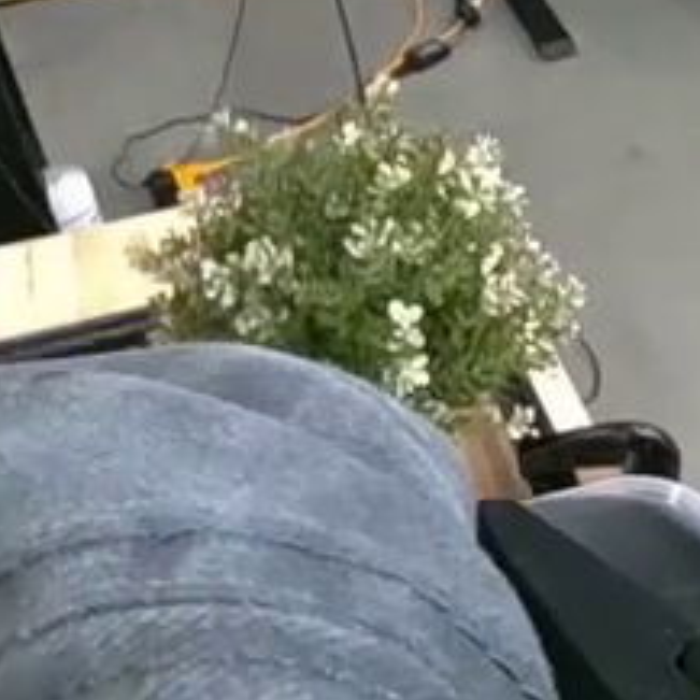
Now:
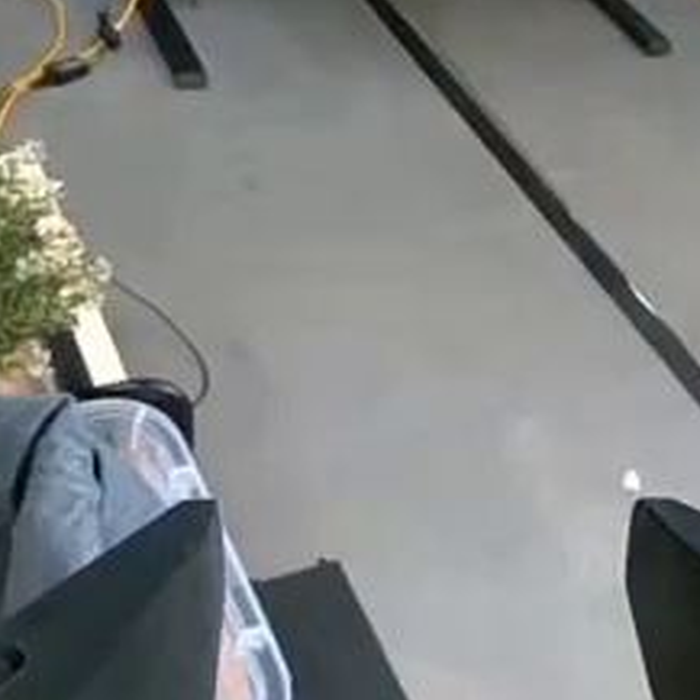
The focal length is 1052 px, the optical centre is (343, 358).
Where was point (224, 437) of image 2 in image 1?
hidden
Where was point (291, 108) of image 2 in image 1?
[669, 67]
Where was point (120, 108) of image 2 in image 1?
[486, 87]
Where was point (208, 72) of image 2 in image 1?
[574, 39]
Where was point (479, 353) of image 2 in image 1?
out of view
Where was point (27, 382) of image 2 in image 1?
[482, 438]
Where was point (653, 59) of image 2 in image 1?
out of view
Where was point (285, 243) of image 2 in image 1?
[674, 218]
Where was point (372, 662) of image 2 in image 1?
out of view
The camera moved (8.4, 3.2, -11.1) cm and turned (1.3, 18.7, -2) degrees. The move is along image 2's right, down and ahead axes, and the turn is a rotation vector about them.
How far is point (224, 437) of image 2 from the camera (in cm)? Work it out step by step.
In image 1: hidden, so can't triangulate
Estimated depth ≈ 180.5 cm
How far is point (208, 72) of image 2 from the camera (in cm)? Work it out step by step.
In image 1: (574, 39)
Lens distortion: small
Corrected for the turn = (574, 39) rotated by (-1.3, -18.7, 2) degrees = (237, 73)
Shift in x = 237 - 208 = 29 px
Pixels from centre = 237 - 343 = -106 px
Depth = (focal length × move right - pixels from centre × move ahead) / shift = (1052 × 8.4 - (-106) × (-11.1)) / 29 = (8836.8 - 1176.6) / 29 = 7660.2 / 29 = 264.1 cm
